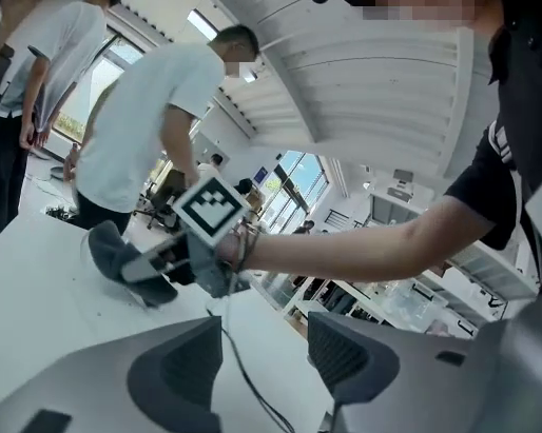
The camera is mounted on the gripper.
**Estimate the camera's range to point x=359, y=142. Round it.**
2.15 m

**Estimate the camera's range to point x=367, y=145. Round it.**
2.06 m

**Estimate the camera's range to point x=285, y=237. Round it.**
0.24 m

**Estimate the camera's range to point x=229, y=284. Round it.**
0.20 m

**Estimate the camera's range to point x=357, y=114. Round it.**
1.78 m

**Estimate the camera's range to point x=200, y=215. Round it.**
0.17 m

